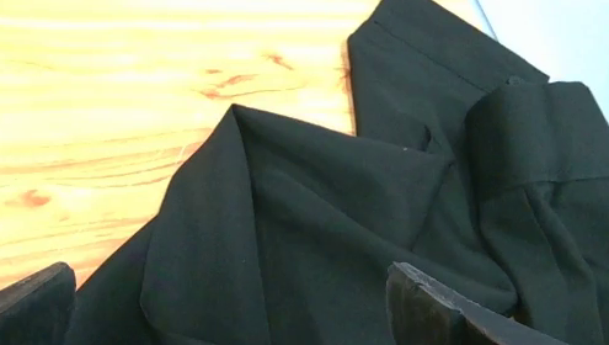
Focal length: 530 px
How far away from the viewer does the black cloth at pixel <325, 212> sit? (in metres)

0.213 m.

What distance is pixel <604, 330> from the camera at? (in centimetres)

24.0 cm.

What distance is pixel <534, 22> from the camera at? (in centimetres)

40.9 cm.

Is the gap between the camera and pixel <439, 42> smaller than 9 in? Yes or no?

No.

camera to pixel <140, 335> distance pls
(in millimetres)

177 mm.

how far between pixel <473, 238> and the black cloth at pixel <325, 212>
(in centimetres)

8.1 cm.

